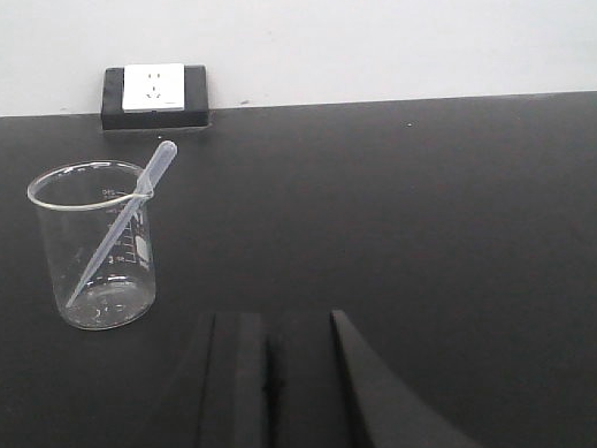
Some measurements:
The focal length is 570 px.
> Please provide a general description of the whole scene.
A transparent beaker holding a slender translucent rod-like object stands on the left side of a black tabletop. Behind it, a black block with a white socket panel sits near the far edge of the table, in front of a pale wall. Dark, blurred gripper fingers are visible at the bottom of the photo.
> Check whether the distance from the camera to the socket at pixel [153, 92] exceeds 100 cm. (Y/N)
N
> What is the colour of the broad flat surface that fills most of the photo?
The surface is black.
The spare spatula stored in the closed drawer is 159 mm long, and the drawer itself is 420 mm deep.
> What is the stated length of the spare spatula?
The spare spatula is stated to be 159 mm long.
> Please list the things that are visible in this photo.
The photo shows a transparent beaker, a translucent rod-like object, a power socket, a tabletop, a wall and part of a gripper.
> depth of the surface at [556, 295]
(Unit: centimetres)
42.5 cm
